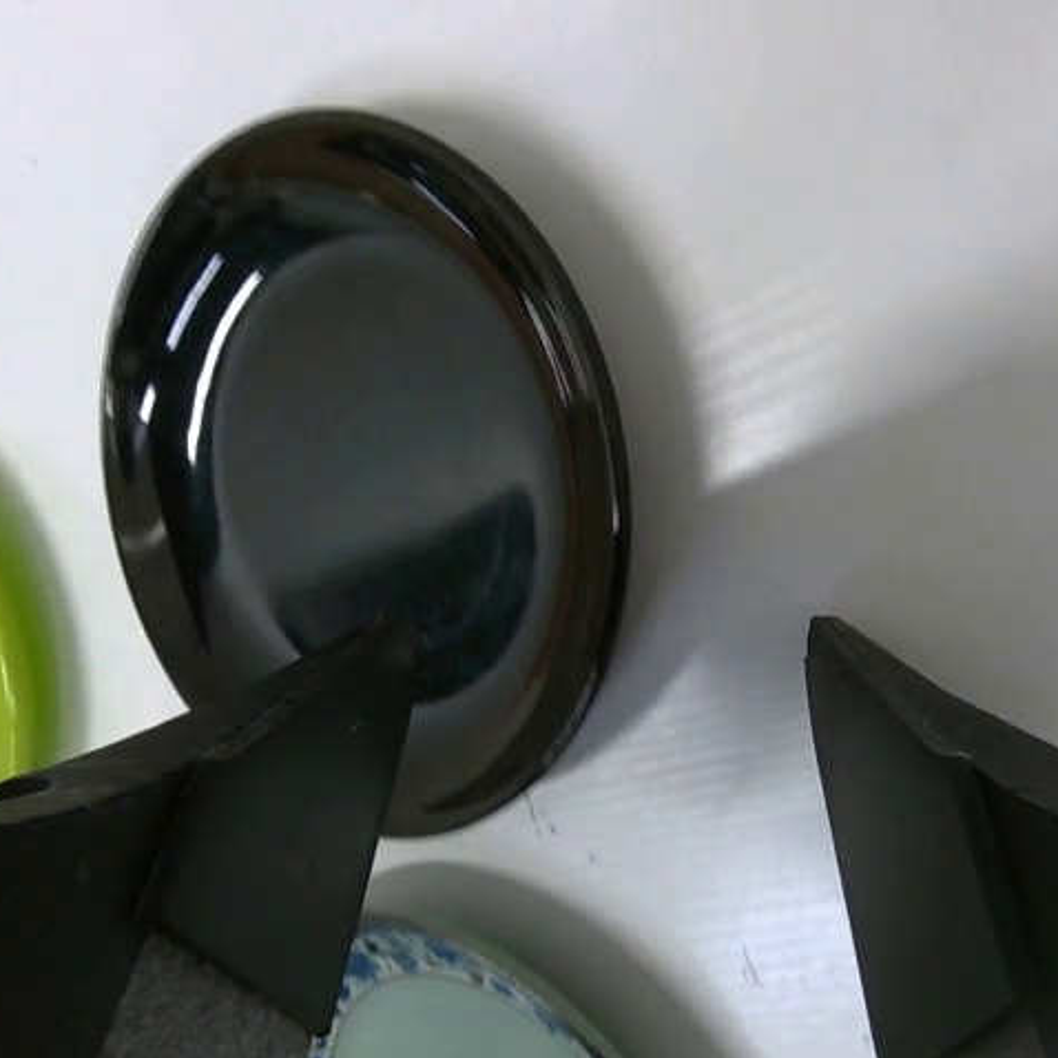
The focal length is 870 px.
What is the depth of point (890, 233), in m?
0.13
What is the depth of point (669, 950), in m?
0.17
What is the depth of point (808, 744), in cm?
15.3
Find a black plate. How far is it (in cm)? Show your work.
Pixel: (359, 426)
Edges: (305, 114), (425, 830)
Apparent size = sqrt((425 - 305)^2 + (830 - 114)^2) = 726 px
Real size: about 14.1 cm
Depth = focal length * real size / apparent size = 870 * 14.1 / 726 = 16.9 cm
